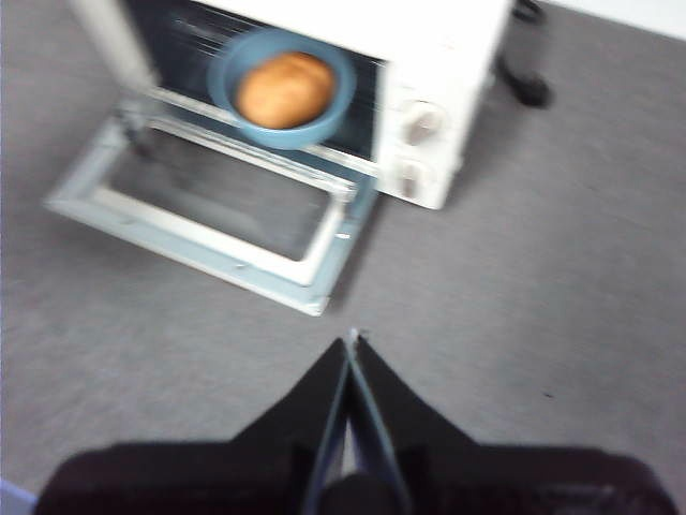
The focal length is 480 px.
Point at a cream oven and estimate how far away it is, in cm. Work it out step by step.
Position in the image: (169, 179)
Edge pixels: (80, 157), (460, 157)
Size in the image = 460 − 80 = 380 px
True size ≈ 39.1 cm
Distance = focal length × true size / size in the image = 480 × 39.1 / 380 = 49.4 cm
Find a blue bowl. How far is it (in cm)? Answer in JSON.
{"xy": [247, 50], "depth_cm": 44.8}
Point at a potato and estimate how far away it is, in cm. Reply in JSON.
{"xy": [284, 91], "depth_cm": 42.3}
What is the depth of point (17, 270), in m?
0.493
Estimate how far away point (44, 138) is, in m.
0.563
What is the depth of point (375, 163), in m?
0.484
